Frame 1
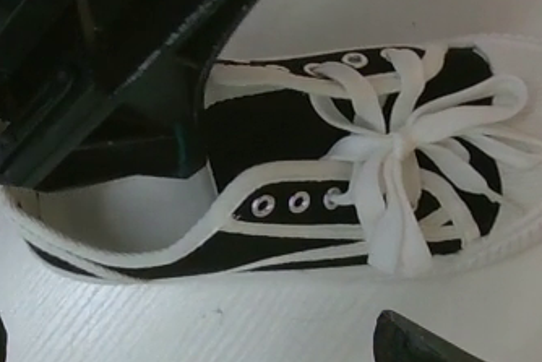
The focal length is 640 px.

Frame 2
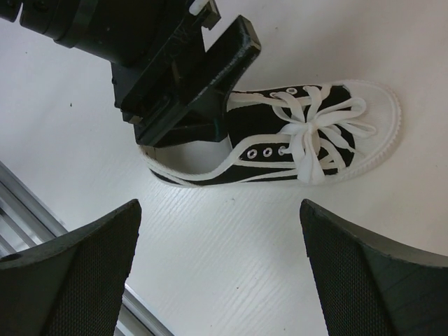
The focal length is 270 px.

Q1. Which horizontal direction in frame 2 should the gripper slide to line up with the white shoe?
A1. right

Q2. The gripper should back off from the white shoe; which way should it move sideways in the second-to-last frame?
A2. left

